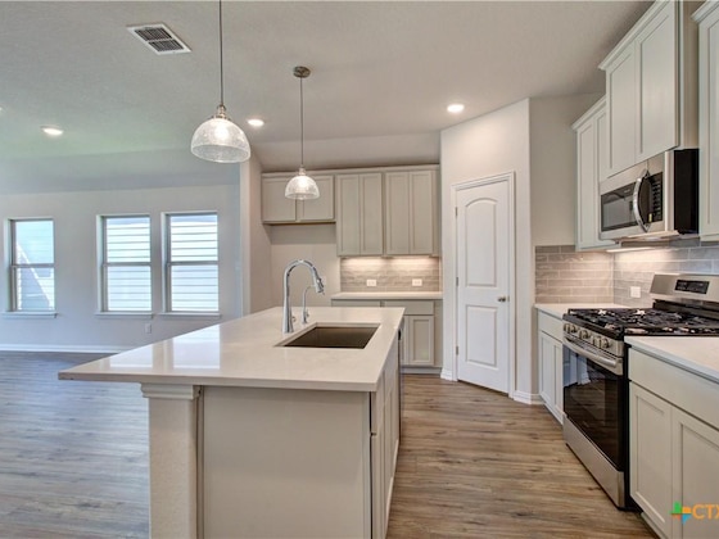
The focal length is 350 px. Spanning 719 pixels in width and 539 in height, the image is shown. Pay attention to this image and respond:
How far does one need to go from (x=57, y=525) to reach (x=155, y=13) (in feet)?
9.28

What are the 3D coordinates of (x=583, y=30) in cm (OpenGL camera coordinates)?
(143, 153, -219)

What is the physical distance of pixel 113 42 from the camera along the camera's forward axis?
2.34m

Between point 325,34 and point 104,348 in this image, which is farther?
point 104,348

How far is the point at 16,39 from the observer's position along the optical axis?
2309 millimetres

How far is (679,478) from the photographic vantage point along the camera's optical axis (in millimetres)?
1358

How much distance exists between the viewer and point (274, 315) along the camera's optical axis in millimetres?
2737

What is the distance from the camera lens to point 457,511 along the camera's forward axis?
1.79 metres

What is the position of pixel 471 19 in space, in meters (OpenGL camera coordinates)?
(0.68, 1.51, -2.09)

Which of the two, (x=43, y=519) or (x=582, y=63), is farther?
(x=582, y=63)

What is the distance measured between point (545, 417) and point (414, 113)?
9.83ft

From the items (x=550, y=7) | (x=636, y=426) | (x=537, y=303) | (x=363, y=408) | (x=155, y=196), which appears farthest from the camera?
(x=155, y=196)

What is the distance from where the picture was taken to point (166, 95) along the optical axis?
122 inches

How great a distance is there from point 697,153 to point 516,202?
1.56 m

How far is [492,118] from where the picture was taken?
3.39 metres

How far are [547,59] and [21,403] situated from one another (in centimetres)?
548

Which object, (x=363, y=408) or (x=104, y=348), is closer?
(x=363, y=408)

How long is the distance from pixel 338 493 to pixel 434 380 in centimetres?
279

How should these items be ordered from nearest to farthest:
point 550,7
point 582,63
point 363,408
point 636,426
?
point 363,408
point 636,426
point 550,7
point 582,63

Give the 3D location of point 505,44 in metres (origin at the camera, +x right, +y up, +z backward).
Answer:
(0.98, 1.52, -2.33)

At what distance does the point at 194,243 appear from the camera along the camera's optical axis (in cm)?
539

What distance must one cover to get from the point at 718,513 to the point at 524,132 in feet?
9.40

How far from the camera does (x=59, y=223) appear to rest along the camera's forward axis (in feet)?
18.2
